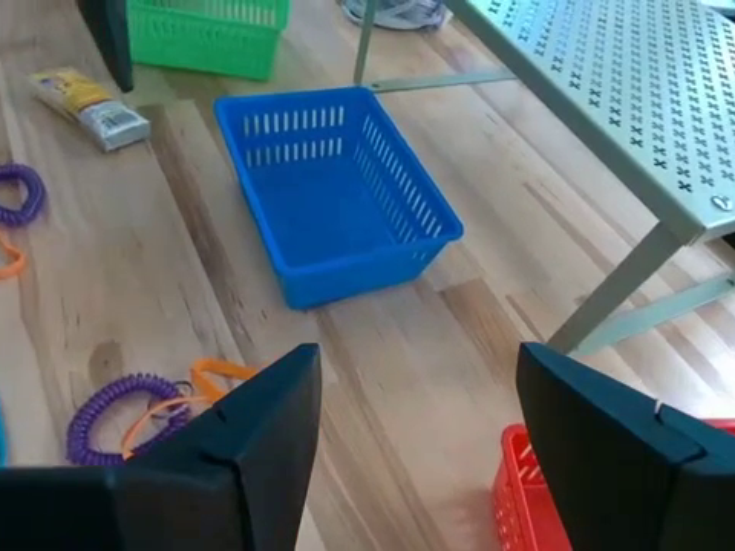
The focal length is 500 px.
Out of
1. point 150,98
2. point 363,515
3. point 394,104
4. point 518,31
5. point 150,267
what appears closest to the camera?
point 363,515

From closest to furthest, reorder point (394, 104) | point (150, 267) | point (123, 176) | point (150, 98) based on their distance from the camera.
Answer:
point (150, 267) < point (123, 176) < point (150, 98) < point (394, 104)

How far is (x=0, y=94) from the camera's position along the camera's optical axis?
1.255 feet

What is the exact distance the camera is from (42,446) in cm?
23.7

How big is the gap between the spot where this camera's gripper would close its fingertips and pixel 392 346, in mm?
194

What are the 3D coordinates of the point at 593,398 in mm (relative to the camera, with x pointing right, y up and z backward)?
(35, -19, -76)

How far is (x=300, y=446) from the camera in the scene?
8.6cm

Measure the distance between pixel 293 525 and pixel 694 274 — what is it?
408 mm

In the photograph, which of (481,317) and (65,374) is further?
(481,317)

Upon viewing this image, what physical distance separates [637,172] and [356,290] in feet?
0.544

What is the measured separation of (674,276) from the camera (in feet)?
1.248

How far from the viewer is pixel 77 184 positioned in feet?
1.115

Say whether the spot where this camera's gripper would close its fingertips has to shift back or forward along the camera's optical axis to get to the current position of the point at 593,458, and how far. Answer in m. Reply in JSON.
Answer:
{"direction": "back", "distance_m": 0.034}

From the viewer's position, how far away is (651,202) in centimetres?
22.0

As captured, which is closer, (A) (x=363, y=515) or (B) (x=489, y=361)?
(A) (x=363, y=515)

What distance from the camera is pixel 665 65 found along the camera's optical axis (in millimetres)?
293

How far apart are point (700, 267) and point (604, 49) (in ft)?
0.680

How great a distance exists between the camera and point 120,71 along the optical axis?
0.963 feet

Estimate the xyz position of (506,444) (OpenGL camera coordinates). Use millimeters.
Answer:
(60, -73, -213)

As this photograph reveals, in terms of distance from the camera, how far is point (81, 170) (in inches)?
13.72

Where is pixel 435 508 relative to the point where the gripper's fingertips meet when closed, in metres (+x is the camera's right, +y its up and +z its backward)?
(0.020, -0.099, -0.138)

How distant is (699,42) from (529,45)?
0.144m

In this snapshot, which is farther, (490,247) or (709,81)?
(490,247)

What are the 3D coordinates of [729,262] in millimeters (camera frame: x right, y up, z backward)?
(301, 11, -399)

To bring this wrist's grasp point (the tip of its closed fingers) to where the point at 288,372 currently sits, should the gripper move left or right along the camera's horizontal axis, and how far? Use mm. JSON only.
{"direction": "left", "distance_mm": 28}

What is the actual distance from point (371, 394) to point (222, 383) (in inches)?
3.21

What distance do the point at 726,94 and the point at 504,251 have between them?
16.4cm
